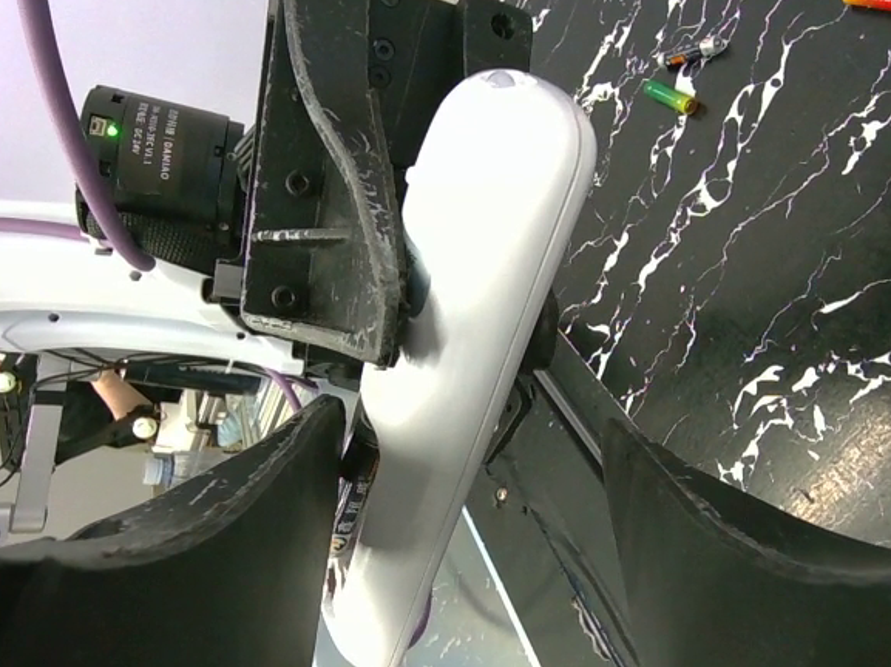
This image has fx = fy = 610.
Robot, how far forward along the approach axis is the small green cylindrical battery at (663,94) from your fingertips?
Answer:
294 millimeters in the pointing direction.
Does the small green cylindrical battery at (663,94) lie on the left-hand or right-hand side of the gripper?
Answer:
I'm going with right.
